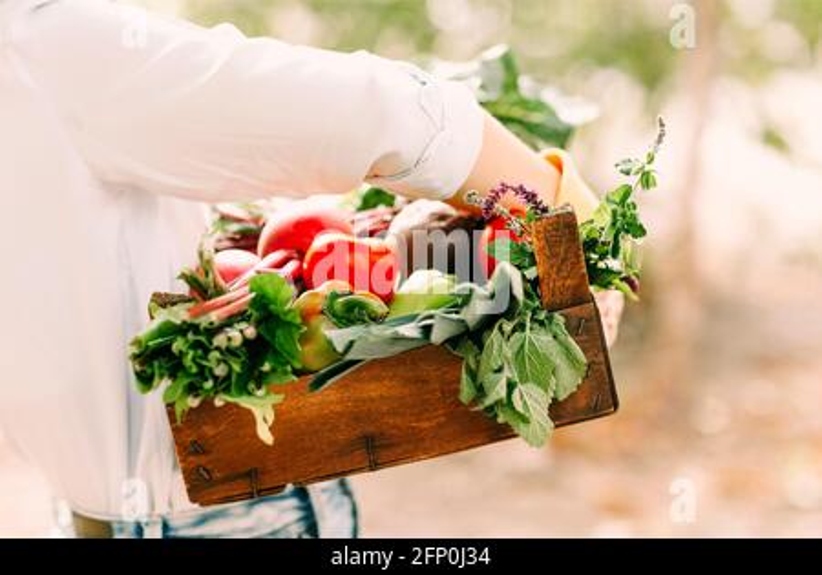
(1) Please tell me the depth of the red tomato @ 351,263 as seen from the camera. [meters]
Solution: Roughly 1.54 meters from the viewpoint.
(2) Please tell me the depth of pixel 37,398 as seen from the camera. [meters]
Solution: Roughly 1.53 meters from the viewpoint.
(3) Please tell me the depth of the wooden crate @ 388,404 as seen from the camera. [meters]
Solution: Roughly 1.52 meters from the viewpoint.
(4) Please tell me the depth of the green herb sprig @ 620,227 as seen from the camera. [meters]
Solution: Roughly 1.49 meters from the viewpoint.
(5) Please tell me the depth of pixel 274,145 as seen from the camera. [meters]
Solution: Roughly 1.47 meters from the viewpoint.
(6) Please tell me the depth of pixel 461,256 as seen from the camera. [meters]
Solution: Roughly 1.60 meters from the viewpoint.
